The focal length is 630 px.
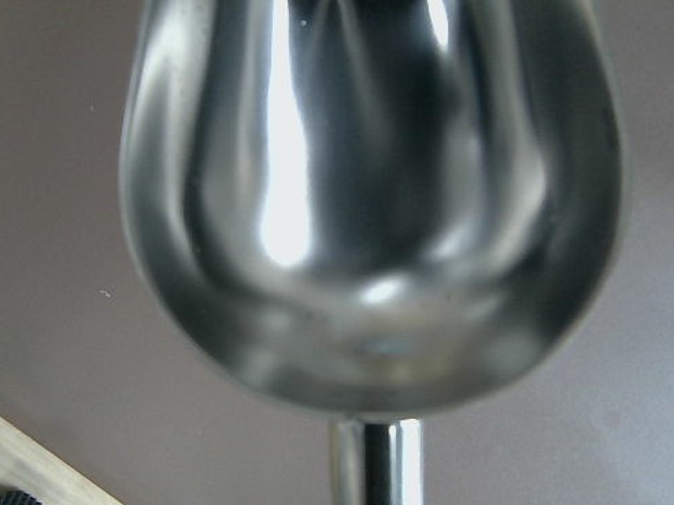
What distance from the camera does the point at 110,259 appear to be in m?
0.315

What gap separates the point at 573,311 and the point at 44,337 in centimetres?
26.2

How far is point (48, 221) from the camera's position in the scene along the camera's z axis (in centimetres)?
30.5

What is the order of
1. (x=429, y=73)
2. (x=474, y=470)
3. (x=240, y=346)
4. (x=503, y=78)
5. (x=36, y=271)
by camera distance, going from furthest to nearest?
(x=474, y=470), (x=36, y=271), (x=503, y=78), (x=429, y=73), (x=240, y=346)

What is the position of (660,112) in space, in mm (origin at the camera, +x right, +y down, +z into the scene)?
(168, -73, 337)

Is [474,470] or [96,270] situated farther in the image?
[474,470]

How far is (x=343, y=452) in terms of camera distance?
0.082m

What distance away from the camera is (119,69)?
11.39 inches

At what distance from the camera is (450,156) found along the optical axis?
12.1 cm

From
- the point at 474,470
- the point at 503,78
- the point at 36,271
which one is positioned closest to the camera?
the point at 503,78

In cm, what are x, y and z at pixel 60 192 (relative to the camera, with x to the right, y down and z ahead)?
(-13.3, -2.9, 30.2)

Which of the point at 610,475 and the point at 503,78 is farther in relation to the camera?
the point at 610,475

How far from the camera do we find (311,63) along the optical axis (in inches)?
4.45

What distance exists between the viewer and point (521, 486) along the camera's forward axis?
0.401 metres

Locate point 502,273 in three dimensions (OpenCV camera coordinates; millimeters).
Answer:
(32, 4, 124)

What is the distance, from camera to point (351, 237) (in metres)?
0.101

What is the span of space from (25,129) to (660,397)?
389mm

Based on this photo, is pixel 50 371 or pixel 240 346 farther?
pixel 50 371

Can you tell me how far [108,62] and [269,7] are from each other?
0.195 metres

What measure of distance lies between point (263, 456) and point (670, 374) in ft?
0.826

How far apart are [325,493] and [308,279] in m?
0.316

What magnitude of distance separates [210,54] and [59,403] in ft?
0.900

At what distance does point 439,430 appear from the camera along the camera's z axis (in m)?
0.378
